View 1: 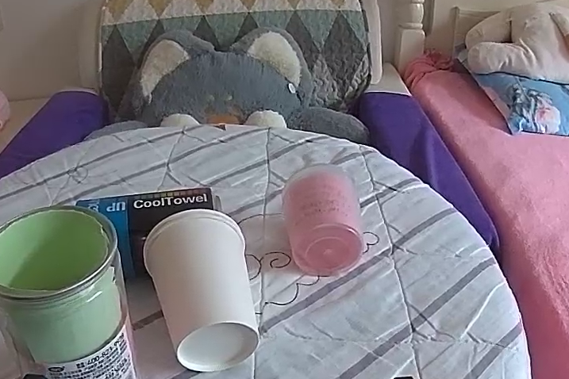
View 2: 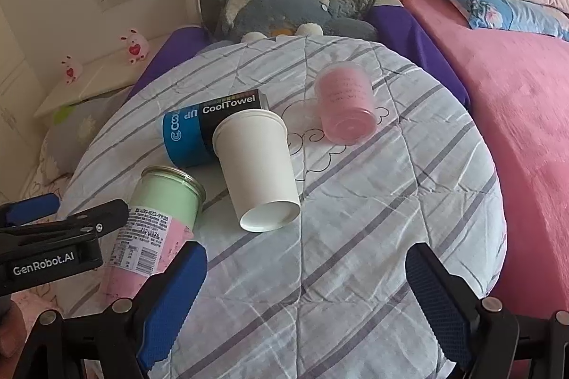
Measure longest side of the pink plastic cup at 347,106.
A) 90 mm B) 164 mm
A) 90 mm
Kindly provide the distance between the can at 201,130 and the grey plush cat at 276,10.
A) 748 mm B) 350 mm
A) 748 mm
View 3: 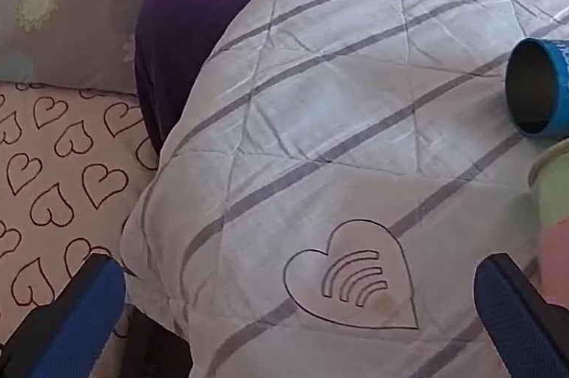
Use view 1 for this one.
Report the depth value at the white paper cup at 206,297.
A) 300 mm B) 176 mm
A) 300 mm
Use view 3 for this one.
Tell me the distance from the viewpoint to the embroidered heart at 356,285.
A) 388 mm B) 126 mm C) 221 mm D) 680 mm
C) 221 mm
